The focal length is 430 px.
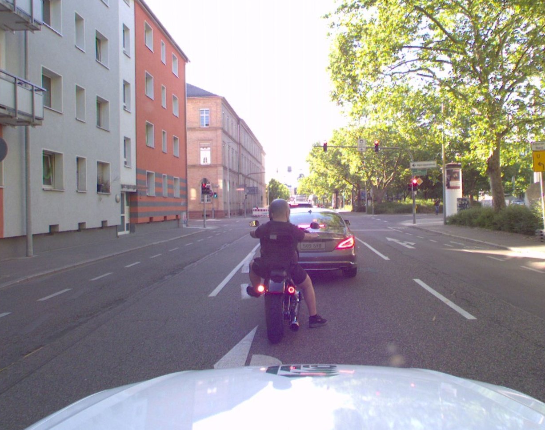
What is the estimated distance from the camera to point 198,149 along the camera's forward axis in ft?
161

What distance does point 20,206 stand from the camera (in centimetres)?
1348

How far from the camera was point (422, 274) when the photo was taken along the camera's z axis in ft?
29.5

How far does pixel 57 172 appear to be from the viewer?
15808 mm

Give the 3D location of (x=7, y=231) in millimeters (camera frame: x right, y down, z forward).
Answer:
(-7605, 435, 12936)

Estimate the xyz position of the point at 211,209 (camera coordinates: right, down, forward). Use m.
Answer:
(-6.72, -0.70, 49.13)

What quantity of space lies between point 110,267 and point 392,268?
731 cm

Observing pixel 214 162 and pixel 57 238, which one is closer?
pixel 57 238

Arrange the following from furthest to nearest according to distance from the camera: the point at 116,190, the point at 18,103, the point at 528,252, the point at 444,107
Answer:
the point at 444,107
the point at 116,190
the point at 528,252
the point at 18,103

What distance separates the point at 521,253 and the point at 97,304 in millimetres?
11616

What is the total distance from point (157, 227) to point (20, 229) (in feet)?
41.8

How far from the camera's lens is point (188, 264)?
1189cm

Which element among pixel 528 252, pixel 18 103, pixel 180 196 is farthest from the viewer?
pixel 180 196

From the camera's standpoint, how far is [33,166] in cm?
1412

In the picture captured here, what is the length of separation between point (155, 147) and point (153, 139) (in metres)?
0.55

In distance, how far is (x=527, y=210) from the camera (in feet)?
53.1

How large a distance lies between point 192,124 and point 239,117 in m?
11.9

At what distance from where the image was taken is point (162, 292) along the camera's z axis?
26.1 feet

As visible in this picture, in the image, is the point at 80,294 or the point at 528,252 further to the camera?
the point at 528,252

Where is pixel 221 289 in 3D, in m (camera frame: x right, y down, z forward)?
(-0.91, 1.34, 8.00)

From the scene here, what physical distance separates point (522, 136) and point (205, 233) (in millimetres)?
18631

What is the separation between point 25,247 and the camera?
46.0ft

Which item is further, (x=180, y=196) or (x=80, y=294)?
(x=180, y=196)
